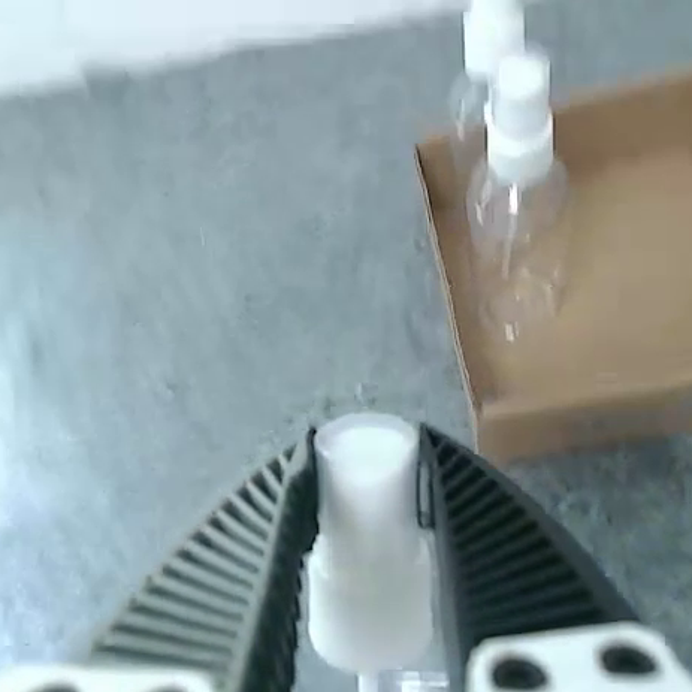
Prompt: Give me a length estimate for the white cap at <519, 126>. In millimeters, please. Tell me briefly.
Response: Looks like 46 mm.

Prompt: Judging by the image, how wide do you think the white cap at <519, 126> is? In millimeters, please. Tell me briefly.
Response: Roughly 22 mm.

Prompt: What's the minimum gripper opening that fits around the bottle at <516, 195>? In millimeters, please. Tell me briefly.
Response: Just about 38 mm.

